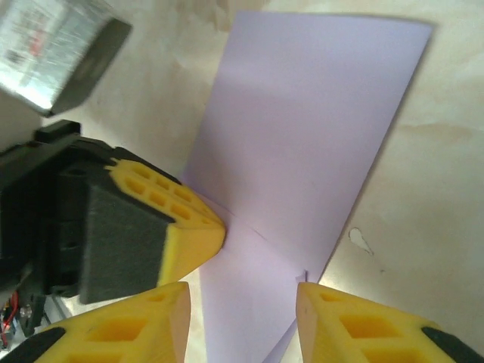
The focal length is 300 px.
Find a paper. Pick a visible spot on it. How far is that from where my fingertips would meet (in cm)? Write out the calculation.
Where the fingertips would meet: pixel (244, 297), depth: about 9.3 cm
Paper: pixel (310, 87), depth: about 13.0 cm
Ahead = object depth - fingertip depth = 13.0 - 9.3 = 3.7 cm
Right of the fingertips: about 2.9 cm
Down from the fingertips: about -7.8 cm
Distance = sqrt(ahead^2 + right^2 + down^2) = sqrt(3.7^2 + 2.9^2 + (-7.8)^2) = 9.1 cm
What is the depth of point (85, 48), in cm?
9.1
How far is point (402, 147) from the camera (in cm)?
10.6
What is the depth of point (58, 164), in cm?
12.1
